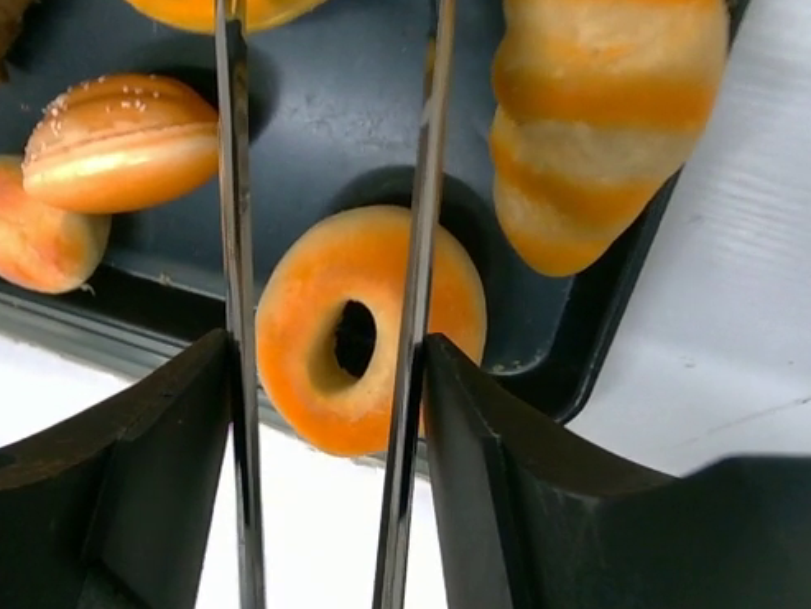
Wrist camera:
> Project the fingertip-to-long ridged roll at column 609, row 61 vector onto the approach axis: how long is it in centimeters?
5.3
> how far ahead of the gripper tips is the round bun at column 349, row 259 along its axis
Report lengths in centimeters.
6.2
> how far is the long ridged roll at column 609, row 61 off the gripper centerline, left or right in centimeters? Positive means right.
6.6
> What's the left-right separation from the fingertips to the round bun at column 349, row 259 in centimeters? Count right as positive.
0.5
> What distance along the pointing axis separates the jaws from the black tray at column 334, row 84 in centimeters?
11.3
